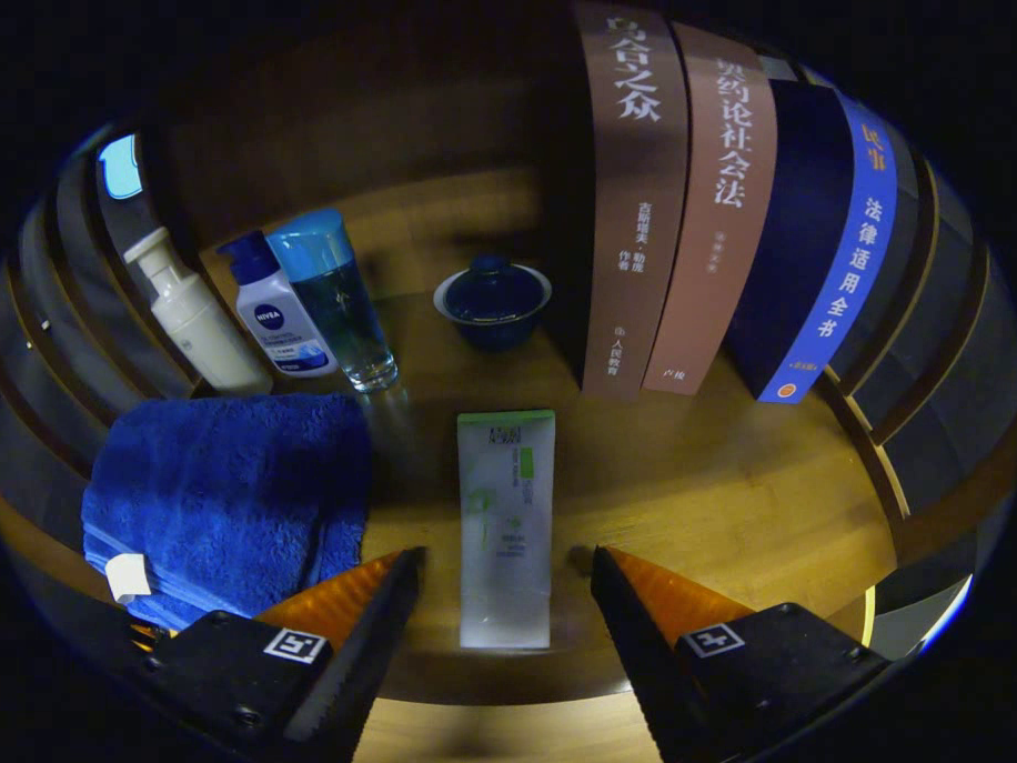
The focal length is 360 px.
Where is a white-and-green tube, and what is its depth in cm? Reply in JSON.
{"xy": [504, 521], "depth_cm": 17.0}
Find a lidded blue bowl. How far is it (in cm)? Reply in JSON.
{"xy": [492, 300], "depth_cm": 20.4}
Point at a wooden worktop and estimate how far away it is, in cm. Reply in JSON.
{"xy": [729, 489], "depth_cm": 16.5}
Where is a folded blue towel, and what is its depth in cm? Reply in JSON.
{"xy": [231, 489], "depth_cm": 12.3}
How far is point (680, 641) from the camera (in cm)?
6.4
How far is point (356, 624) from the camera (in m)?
0.082
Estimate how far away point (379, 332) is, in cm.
21.9
